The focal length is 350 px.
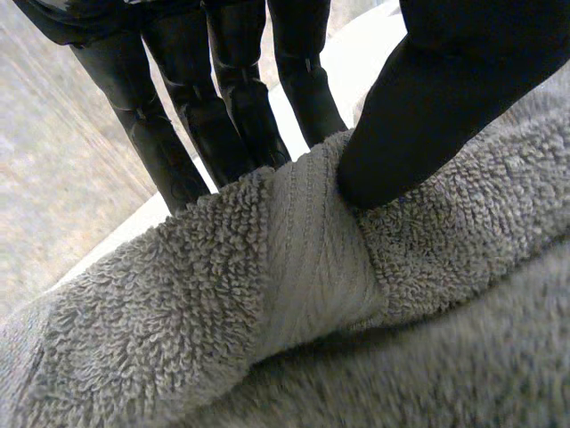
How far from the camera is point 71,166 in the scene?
0.487 metres

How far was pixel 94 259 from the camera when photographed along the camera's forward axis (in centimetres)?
46.9

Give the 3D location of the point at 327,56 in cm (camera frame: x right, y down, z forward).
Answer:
(7.6, -29.6, 64.3)

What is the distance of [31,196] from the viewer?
18.09 inches

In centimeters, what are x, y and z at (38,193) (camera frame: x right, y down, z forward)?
(-33.1, -3.2, 46.4)

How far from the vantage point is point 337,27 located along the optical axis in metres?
0.807

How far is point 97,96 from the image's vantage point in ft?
1.654

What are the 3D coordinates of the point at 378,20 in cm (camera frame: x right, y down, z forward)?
(16.8, -36.0, 63.4)

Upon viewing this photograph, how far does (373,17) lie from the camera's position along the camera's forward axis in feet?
2.272

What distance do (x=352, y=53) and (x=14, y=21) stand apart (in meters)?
0.461

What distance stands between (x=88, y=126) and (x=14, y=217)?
0.509 feet

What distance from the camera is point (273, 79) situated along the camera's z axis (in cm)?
70.1

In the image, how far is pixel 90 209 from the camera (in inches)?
19.84

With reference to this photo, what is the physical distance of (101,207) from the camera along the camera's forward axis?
1.684 ft

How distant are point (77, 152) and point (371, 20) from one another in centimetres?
57.4

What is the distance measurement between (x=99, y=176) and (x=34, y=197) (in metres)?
0.085

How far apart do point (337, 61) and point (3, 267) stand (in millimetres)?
557

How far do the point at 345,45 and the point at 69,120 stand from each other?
0.470 meters
